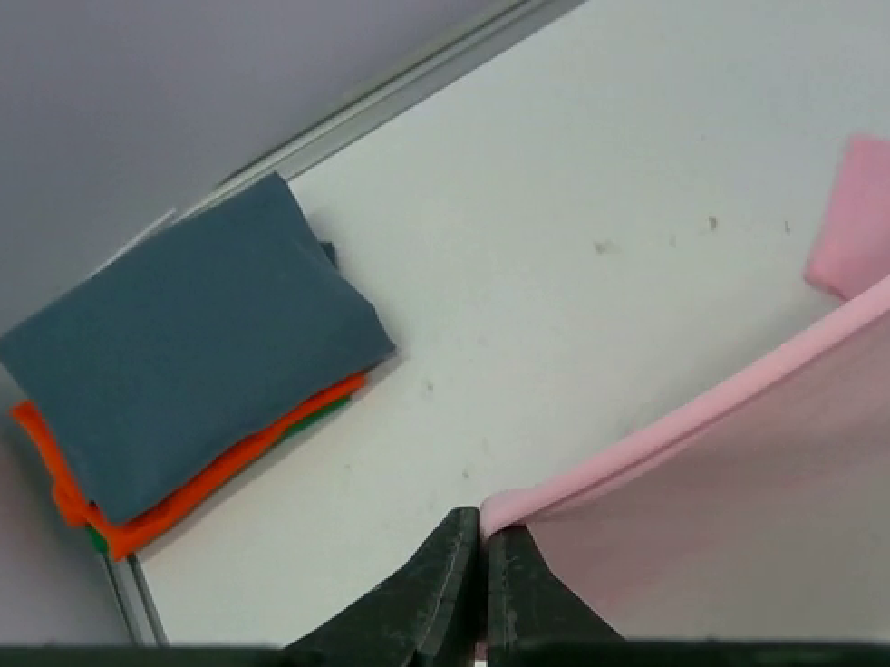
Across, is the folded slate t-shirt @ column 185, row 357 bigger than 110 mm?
Yes
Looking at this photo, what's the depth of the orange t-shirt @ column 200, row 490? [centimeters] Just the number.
56.7
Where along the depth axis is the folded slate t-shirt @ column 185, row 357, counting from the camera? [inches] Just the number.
22.1
